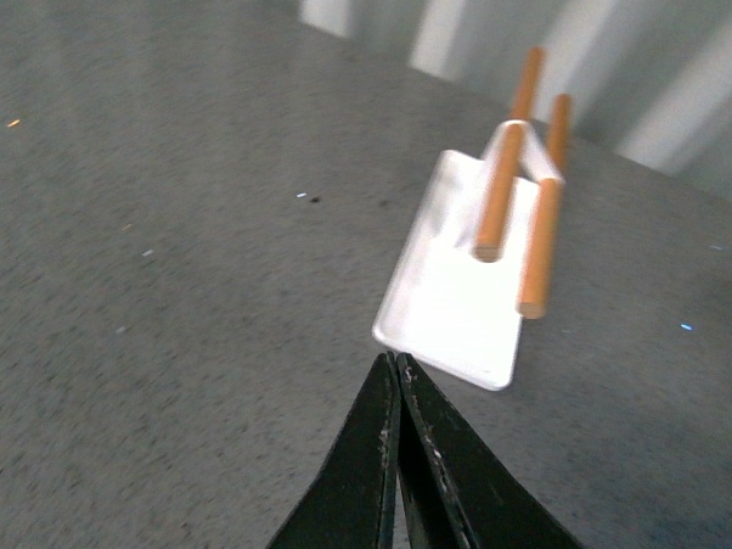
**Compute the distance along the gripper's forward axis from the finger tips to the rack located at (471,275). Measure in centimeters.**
28.2 centimeters

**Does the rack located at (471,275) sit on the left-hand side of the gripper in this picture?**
no

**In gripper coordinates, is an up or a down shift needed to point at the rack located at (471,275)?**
down

